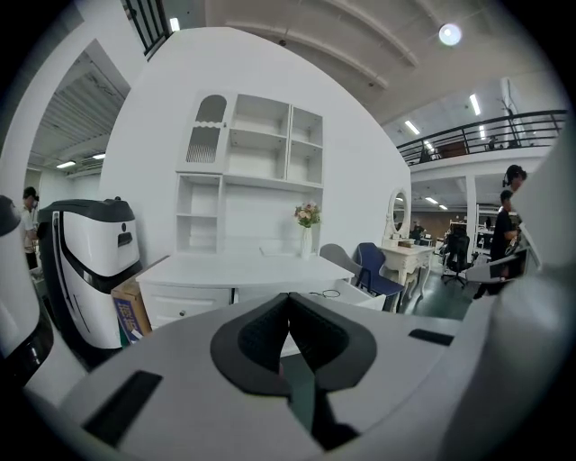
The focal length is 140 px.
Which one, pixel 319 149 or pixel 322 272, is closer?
pixel 322 272

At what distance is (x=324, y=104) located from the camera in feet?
3.73

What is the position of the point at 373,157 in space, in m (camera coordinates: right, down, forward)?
(1.081, -0.912, 1.426)

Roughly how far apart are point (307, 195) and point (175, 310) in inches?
46.38

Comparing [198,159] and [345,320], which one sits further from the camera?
[198,159]

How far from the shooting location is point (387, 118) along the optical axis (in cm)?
297.8

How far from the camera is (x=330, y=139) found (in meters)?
1.20

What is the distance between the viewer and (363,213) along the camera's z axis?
142.6 cm

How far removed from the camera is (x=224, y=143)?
70.3 cm

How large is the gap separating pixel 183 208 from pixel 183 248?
26.3 cm

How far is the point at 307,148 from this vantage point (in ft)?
3.09

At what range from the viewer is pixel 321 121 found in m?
0.92

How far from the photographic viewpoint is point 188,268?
1.752 feet

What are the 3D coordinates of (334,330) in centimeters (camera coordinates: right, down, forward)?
(2.5, 5.4, 6.1)

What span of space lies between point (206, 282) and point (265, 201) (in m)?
0.77

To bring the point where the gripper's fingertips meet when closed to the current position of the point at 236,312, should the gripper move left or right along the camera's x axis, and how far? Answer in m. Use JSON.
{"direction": "left", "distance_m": 0.039}

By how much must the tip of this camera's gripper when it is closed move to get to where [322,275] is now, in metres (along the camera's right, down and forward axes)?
(0.164, 0.165, 0.515)

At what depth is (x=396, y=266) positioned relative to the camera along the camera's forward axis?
1289 mm

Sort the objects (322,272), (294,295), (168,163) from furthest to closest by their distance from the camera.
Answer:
1. (168,163)
2. (322,272)
3. (294,295)

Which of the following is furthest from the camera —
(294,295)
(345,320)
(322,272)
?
(322,272)

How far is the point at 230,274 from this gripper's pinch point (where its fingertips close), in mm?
528

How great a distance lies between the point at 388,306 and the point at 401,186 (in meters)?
1.76

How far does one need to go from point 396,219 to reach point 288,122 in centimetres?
197.2

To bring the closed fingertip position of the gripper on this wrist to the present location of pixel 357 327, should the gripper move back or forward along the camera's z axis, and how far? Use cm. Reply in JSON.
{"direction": "back", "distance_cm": 5.4}

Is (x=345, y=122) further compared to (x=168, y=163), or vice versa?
(x=345, y=122)

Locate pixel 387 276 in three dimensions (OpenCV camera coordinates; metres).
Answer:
(1.429, 0.673, 1.624)

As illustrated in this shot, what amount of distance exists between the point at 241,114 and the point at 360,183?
136.1cm
